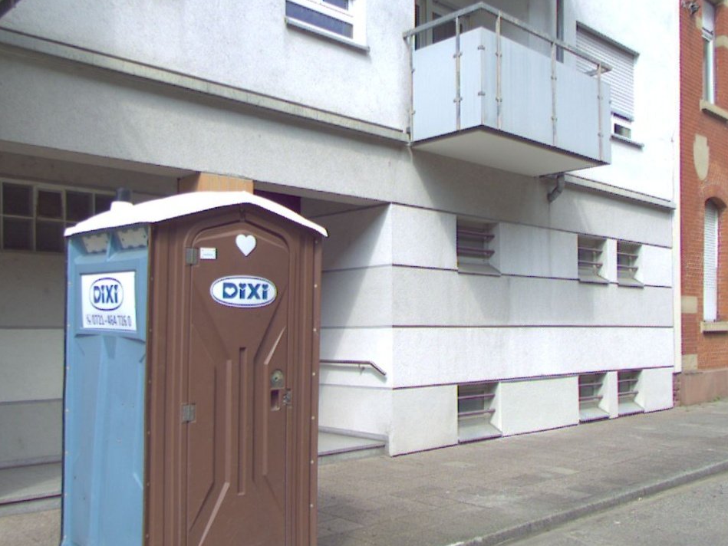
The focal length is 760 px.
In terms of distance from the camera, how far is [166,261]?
12.6 ft

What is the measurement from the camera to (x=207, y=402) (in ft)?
12.9

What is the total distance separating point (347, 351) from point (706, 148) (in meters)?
9.58

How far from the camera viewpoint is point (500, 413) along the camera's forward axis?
10.2m

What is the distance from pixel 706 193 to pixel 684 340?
2.86 meters

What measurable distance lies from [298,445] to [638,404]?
7225 mm

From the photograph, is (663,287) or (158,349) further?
(663,287)

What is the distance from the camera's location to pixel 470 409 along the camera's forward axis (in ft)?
32.1

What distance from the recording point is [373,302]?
29.4 ft

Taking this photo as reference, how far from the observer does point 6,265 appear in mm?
6871

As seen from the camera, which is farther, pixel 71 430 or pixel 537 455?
pixel 537 455

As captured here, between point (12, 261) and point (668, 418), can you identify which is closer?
point (12, 261)

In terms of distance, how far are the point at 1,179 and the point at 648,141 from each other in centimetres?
1066

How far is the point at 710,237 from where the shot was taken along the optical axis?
15900 mm

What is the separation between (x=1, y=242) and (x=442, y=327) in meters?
5.08

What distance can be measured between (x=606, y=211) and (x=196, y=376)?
32.4 ft

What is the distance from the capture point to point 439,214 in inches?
371

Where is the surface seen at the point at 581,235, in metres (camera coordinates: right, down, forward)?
(3.34, -0.53, 12.22)

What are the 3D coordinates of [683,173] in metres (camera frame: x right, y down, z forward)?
(5.73, -1.70, 14.50)

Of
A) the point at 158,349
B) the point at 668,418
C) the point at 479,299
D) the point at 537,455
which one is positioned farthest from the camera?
the point at 668,418

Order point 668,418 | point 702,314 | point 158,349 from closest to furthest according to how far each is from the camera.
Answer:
point 158,349 → point 668,418 → point 702,314

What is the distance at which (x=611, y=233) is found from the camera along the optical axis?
12.5 metres

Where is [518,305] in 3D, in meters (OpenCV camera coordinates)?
(2.09, 0.44, 10.59)
